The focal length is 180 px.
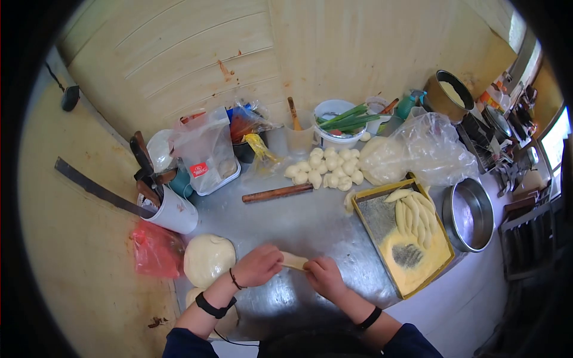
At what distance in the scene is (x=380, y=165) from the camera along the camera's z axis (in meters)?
0.564

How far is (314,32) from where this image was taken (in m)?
0.402

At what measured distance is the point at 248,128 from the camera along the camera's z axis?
0.551m

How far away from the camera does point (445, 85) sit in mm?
575

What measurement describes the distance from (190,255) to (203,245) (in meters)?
0.060

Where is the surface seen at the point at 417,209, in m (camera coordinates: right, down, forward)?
(0.414, 0.099, 0.517)

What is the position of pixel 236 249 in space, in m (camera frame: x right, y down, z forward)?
(-0.197, 0.230, 0.557)

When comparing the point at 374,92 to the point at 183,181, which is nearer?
the point at 183,181

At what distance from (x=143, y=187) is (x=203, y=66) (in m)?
0.377

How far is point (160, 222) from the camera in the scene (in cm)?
40.9

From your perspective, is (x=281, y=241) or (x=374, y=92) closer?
(x=281, y=241)

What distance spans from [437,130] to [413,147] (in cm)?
16.8

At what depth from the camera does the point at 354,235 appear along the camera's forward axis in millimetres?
556

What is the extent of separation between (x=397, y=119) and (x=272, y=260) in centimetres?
87.3

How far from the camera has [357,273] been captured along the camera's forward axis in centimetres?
51.1

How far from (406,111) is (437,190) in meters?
0.421

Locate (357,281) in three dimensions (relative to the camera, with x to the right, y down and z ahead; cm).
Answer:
(19.7, 32.3, 49.7)

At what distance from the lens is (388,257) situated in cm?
50.2

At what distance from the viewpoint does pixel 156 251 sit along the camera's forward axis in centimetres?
39.3

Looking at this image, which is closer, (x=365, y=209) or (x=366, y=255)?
(x=366, y=255)

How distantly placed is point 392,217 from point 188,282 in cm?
75.0
